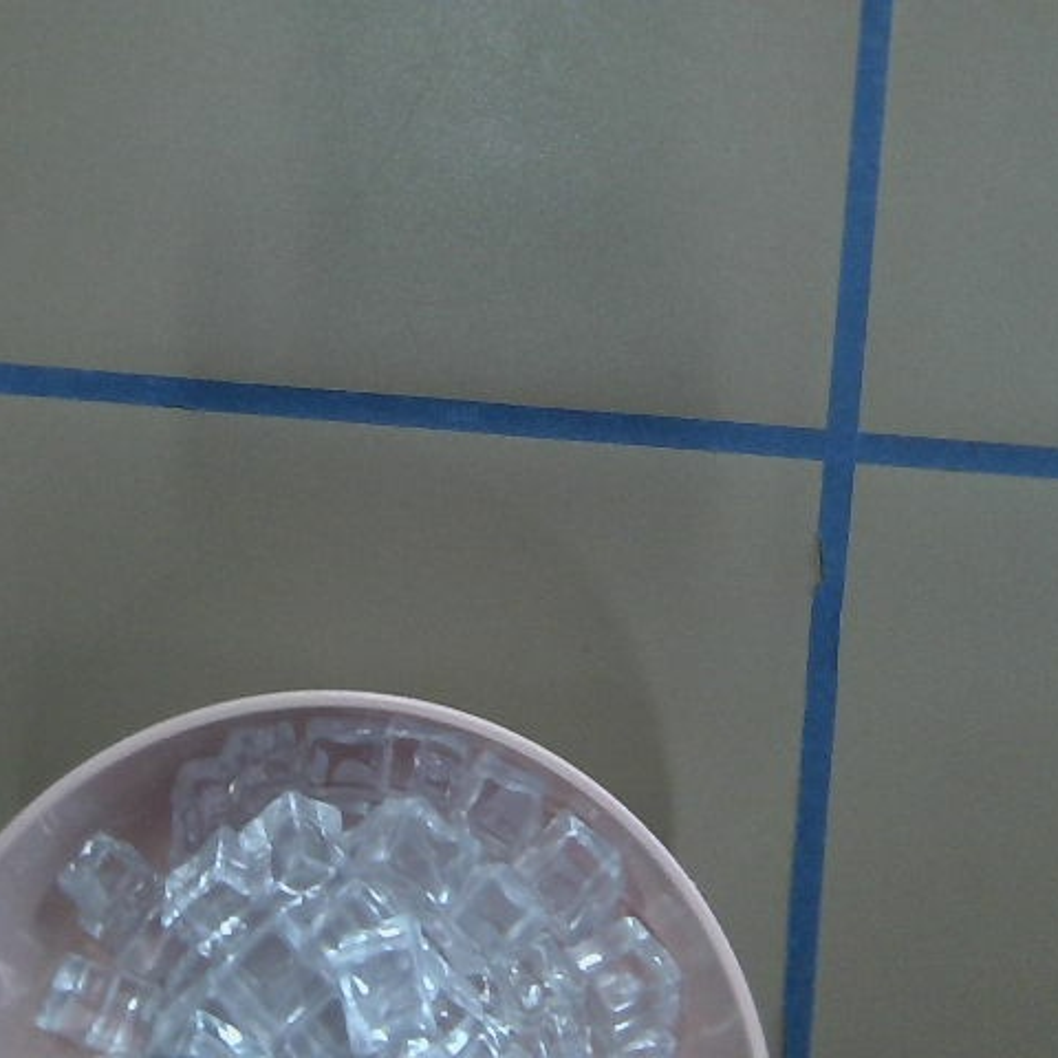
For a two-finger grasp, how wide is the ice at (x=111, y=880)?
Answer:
2.5 cm.
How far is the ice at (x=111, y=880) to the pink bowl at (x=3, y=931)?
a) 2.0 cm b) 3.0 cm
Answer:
b
